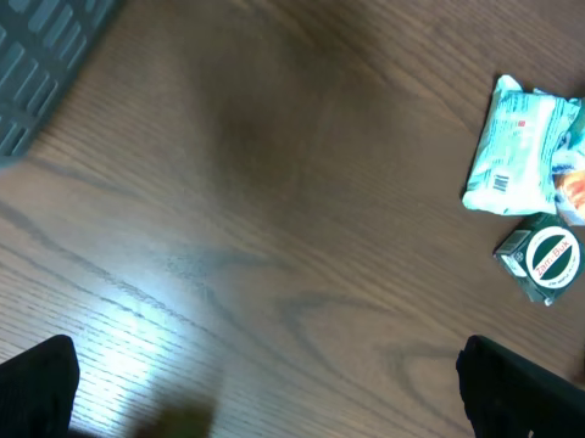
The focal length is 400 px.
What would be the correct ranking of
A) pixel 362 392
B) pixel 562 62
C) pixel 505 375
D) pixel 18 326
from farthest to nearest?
pixel 562 62 > pixel 362 392 > pixel 18 326 > pixel 505 375

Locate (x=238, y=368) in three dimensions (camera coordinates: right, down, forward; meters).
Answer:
(-0.047, 0.128, 0.335)

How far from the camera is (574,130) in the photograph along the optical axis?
1.176 feet

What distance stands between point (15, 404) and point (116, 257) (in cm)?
25.5

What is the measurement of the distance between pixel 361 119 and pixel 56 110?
9.96 inches

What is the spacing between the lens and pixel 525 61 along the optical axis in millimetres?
390

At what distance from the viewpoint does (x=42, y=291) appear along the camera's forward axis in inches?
11.79

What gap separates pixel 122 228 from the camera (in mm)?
312

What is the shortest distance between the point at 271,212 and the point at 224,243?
4.8 centimetres

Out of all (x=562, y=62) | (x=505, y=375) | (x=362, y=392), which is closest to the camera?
(x=505, y=375)

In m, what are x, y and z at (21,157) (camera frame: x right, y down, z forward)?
(-0.211, -0.048, 0.291)

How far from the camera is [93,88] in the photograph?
12.02 inches

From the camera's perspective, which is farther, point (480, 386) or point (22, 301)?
point (22, 301)

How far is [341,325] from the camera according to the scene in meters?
0.354

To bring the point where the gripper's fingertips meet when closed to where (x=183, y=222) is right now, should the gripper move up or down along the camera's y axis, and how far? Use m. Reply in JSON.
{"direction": "up", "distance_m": 0.031}

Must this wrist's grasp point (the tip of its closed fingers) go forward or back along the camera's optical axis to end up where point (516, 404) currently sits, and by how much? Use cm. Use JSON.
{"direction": "back", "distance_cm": 2.1}

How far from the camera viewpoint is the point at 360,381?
35.9 centimetres

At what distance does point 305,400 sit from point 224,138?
0.239m

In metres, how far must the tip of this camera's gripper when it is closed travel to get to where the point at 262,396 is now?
0.273

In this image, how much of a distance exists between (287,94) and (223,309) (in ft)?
0.628

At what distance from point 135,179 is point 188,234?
0.061 m

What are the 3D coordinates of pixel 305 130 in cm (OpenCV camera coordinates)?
(1.0, -7.6, 34.4)

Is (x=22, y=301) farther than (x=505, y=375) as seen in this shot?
Yes

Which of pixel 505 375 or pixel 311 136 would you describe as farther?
pixel 311 136

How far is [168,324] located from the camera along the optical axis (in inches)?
12.65

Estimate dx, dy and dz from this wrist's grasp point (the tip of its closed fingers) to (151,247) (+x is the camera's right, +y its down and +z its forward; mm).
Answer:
(-108, -10, 223)

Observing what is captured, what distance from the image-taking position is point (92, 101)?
30.5cm
